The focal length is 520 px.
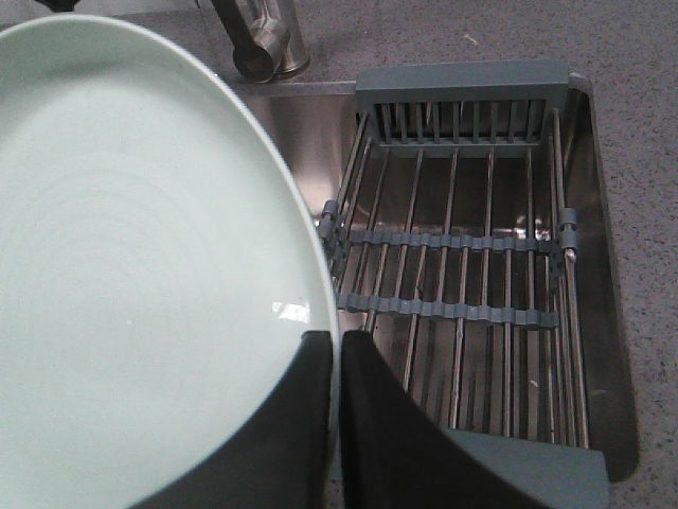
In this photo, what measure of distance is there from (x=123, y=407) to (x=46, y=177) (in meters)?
0.080

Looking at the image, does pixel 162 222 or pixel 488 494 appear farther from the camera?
pixel 162 222

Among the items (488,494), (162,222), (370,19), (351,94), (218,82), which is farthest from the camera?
(370,19)

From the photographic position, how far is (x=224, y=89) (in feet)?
0.452

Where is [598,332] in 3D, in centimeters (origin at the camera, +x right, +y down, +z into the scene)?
(15.9, 5.8, 32.4)

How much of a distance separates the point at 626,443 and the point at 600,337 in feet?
0.224

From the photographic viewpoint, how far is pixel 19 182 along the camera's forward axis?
0.580ft

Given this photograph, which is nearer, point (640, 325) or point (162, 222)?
point (162, 222)

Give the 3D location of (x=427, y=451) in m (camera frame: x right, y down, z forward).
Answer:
(0.012, 0.029, 0.071)

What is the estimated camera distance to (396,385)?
0.091 m

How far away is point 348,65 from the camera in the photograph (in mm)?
547

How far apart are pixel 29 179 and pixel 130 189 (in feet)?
0.135

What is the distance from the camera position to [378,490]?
0.061 m

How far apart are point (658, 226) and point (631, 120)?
0.381 feet

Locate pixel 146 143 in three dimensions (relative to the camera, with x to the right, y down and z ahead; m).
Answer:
(-0.060, -0.030, 0.163)

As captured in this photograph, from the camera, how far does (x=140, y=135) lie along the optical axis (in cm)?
16.3

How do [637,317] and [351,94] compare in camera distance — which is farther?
[351,94]

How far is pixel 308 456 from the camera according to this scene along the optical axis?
0.227 ft

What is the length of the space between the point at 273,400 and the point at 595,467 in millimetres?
198

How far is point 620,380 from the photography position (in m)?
0.295

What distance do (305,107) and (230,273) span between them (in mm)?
414

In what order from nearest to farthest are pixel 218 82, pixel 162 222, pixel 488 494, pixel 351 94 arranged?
pixel 488 494, pixel 218 82, pixel 162 222, pixel 351 94

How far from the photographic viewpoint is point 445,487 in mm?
62
